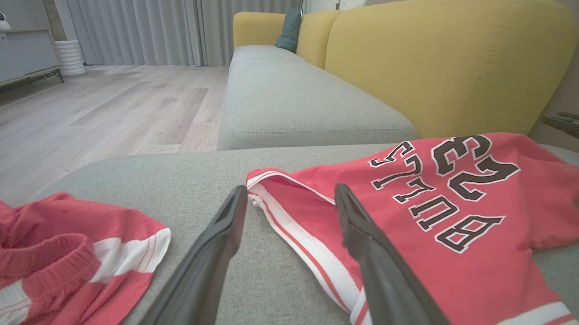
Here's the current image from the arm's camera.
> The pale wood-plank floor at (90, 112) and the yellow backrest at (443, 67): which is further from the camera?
the pale wood-plank floor
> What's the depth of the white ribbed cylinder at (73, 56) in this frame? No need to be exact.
roughly 2.3m
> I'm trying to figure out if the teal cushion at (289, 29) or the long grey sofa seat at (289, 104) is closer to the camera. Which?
the long grey sofa seat
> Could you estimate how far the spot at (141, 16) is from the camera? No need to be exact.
roughly 2.8m
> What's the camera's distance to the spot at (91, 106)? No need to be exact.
roughly 1.6m
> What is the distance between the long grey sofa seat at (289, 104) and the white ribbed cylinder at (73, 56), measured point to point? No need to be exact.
roughly 3.1m
